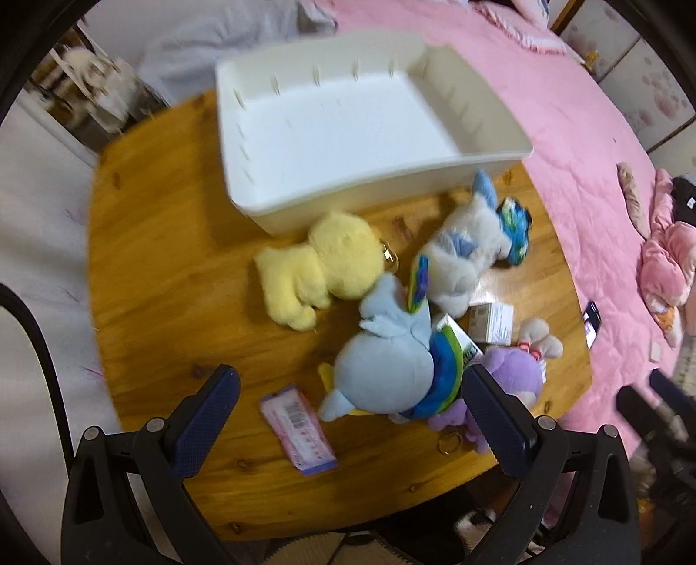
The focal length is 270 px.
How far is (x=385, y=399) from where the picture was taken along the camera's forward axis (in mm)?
184

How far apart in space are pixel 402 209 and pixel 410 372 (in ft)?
0.532

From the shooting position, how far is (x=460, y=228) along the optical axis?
8.30 inches

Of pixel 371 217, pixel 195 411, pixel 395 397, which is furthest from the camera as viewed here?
pixel 371 217

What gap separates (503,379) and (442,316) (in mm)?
78

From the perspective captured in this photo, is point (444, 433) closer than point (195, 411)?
No

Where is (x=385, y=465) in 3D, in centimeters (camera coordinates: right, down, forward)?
(3.7, 17.7, 22.4)

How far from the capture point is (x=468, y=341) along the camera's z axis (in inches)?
8.59

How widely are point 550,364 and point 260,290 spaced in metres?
0.338

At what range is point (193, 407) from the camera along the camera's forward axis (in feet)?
0.239

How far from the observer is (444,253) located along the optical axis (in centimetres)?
21.2

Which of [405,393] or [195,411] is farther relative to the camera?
[405,393]

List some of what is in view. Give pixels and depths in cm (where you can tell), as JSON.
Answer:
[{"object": "blue pouch", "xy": [517, 230], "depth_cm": 22.8}, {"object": "white plush", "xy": [465, 257], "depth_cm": 20.6}, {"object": "round wooden table", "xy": [165, 260]}, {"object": "grey-blue plush", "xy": [386, 370], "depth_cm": 18.4}, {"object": "empty white bin", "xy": [339, 126]}, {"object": "purple plush", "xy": [513, 378], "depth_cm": 18.2}]

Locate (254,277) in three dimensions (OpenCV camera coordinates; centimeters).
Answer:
(-8.9, -1.1, 24.4)

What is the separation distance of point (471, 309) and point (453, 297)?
5.2cm

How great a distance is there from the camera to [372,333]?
193 millimetres

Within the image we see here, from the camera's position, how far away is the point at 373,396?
18.4 cm

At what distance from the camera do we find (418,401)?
0.196 meters
